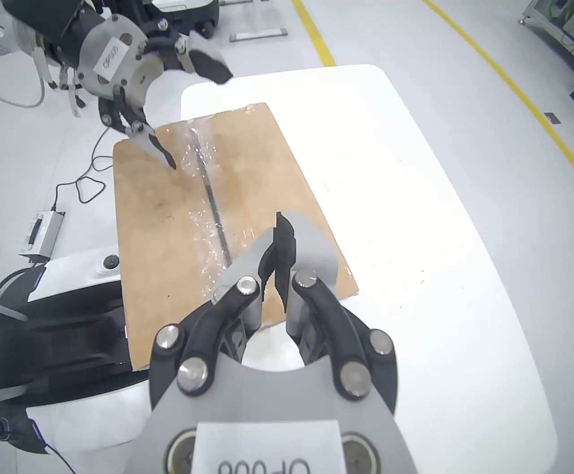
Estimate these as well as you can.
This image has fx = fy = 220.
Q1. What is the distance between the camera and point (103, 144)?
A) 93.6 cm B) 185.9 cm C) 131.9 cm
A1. C)

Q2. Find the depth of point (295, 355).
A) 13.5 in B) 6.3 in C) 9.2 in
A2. A)

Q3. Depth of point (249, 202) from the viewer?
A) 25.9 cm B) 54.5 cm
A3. A)

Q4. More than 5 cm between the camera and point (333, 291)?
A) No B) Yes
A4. B)

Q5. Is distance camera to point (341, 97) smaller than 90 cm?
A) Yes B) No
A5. A)

